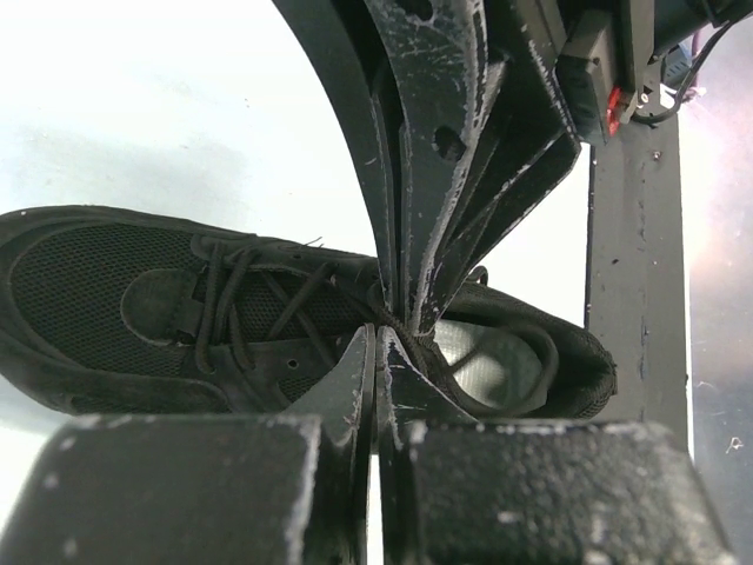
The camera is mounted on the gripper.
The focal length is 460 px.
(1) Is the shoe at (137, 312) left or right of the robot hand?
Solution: Left
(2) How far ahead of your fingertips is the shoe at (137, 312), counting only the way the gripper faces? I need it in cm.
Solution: About 1.6 cm
